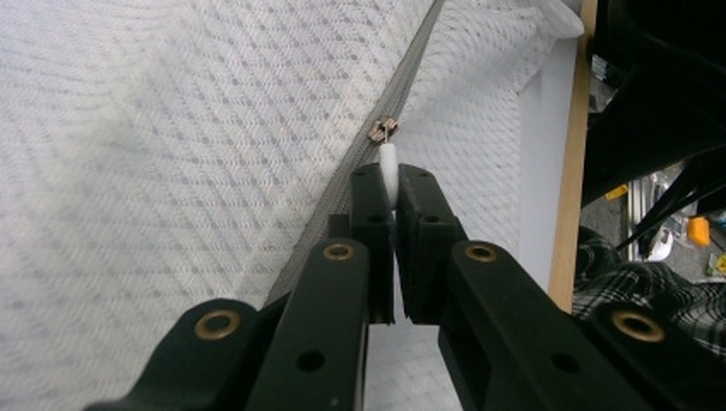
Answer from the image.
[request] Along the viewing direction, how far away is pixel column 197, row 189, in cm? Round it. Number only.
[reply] 13
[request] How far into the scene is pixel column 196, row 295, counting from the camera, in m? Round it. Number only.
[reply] 0.11
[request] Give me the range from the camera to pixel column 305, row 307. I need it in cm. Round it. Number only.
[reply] 6
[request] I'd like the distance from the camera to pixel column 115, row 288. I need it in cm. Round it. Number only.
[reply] 11
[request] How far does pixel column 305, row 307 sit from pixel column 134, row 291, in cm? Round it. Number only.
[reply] 8
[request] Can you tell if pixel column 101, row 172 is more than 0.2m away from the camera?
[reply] no
